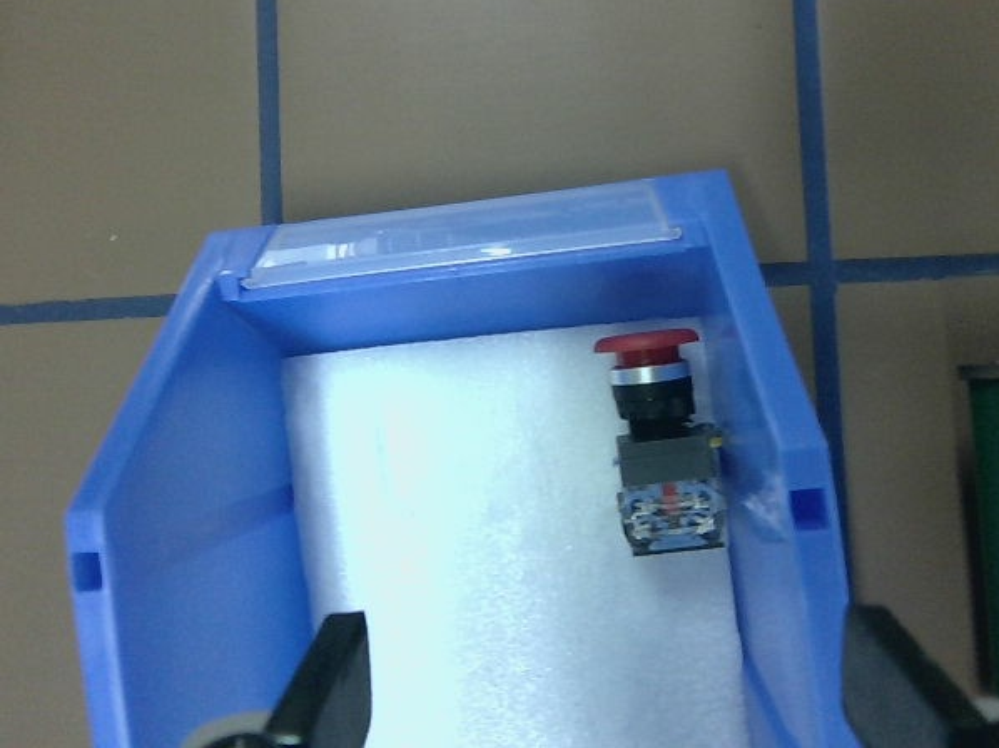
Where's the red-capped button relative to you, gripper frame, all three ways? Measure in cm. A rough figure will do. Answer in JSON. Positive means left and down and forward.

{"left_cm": -3, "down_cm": -4, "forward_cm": 15}

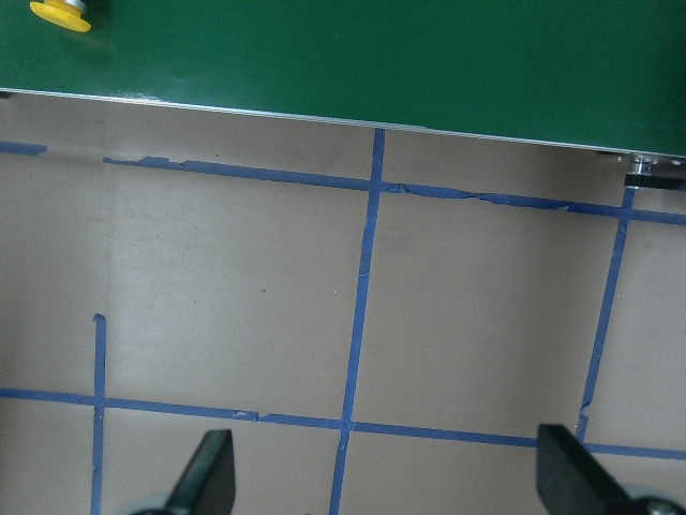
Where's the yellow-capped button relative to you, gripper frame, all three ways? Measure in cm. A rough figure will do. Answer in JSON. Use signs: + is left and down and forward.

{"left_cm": 21, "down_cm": -20, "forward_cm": 22}

